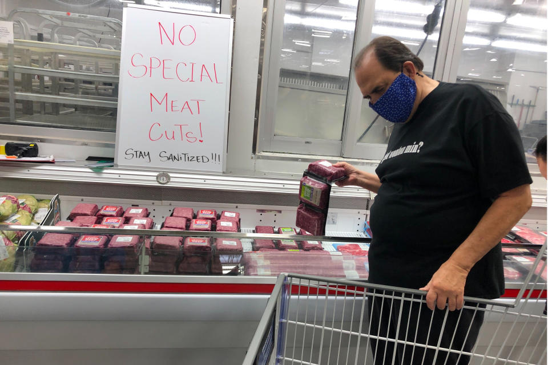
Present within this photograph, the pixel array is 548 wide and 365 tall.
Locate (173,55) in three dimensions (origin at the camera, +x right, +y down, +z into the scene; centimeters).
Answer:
(-64, -81, 229)

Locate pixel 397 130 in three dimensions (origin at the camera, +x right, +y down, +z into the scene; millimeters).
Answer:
(497, -210, 1445)

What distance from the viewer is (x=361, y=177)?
5.61ft

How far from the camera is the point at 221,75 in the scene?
2.34m

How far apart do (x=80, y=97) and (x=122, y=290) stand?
1597 millimetres

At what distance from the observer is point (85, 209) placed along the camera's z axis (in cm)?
206

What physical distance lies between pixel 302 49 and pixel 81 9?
159cm

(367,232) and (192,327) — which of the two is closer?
(192,327)

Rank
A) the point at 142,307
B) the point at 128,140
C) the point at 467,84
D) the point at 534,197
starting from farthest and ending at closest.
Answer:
the point at 534,197 > the point at 128,140 > the point at 142,307 > the point at 467,84

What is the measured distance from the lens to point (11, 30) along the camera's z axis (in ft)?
7.73

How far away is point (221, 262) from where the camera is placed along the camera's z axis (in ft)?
5.48

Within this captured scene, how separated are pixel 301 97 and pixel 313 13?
624 millimetres

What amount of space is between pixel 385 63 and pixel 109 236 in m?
1.40

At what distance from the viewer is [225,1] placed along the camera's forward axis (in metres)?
2.56

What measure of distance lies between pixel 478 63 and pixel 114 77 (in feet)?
9.29

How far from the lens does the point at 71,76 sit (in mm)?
2443

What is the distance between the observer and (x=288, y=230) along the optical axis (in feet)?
7.00

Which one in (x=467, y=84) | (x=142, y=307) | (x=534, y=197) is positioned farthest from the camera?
(x=534, y=197)

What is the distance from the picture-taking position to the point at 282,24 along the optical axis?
263 cm

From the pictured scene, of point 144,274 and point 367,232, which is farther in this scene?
point 367,232

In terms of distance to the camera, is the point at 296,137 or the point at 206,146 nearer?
the point at 206,146

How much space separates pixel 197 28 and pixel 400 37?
1.62 m

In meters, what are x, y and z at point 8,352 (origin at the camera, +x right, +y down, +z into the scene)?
(-1.17, 0.75, 1.58)
